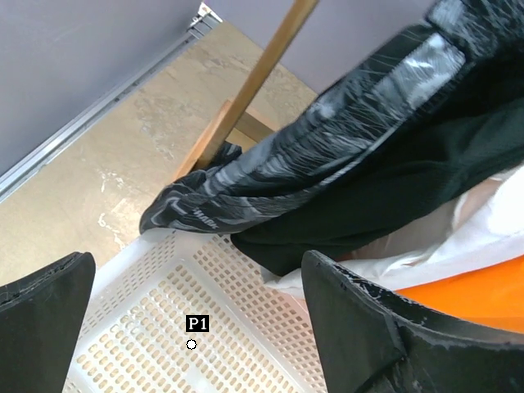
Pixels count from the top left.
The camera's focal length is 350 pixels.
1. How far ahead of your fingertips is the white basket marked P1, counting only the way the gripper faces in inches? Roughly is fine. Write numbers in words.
Three inches.
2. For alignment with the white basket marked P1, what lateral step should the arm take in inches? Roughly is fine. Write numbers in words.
One inch left.
